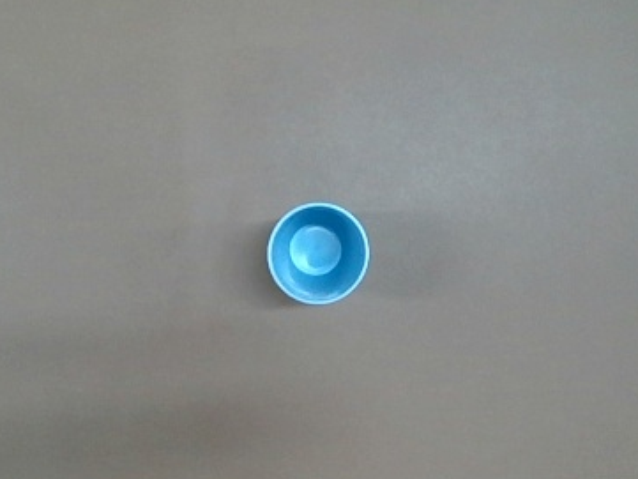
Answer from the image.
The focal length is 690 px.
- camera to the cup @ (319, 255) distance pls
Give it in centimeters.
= 62.5
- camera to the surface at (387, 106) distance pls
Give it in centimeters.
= 63.4
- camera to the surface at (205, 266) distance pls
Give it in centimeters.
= 63.6
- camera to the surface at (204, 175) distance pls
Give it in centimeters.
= 63.4
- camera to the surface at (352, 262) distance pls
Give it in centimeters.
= 60.1
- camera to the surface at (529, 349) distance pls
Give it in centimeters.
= 64.0
